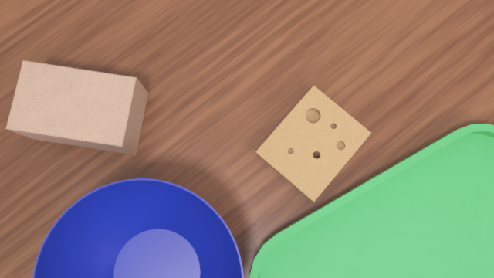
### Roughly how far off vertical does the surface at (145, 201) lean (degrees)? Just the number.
33

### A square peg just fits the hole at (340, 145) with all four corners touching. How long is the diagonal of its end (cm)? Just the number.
0.8

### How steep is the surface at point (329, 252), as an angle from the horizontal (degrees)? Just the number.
0

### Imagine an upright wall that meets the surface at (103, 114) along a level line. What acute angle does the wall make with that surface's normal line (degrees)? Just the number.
0

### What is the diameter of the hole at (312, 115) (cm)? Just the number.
1.3

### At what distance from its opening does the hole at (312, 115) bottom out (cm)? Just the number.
0.7

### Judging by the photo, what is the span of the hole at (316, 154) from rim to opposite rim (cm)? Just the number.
0.7

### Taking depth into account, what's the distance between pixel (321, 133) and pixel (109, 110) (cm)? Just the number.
17.4

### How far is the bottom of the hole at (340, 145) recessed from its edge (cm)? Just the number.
0.4

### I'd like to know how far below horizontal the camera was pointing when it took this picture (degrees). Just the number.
80

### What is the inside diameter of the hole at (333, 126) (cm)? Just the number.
0.5

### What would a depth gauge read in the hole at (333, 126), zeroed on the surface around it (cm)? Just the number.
0.6

